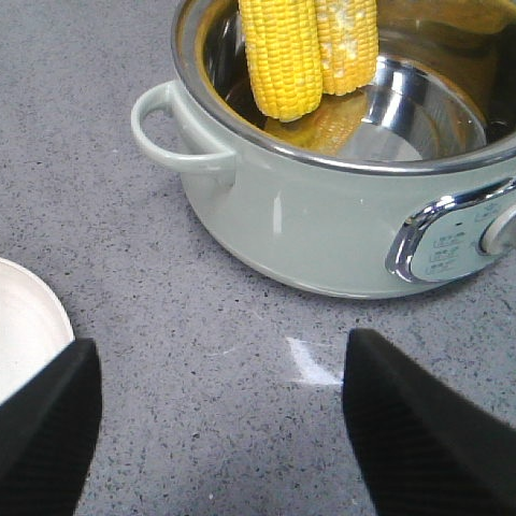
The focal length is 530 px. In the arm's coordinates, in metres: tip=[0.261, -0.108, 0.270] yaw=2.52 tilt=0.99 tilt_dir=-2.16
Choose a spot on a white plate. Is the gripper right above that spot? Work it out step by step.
White plate: at (10, 325)
Going straight down, the gripper lands at: (228, 511)
Error right in the picture ≈ -0.141 m
Error up in the picture ≈ 0.107 m
Picture right, in the arm's axes = (cos(yaw), sin(yaw)) = (cos(2.52), sin(2.52)) = (-0.813, 0.582)
Picture up, in the arm's axes = (-sin(yaw), cos(yaw)) = (-0.582, -0.813)
Move = error right × picture right + error up × picture up = -0.141 × (-0.813, 0.582) + 0.107 × (-0.582, -0.813) = (0.052, -0.169) m
New position = tip + move = (0.261, -0.108) + (0.052, -0.169) = (0.313, -0.277) m
Distance to move = √(0.052² + (-0.169)²) = 0.177 m
Lined up (within 0.02 m)? 0.177 ≥ 0.02, so no
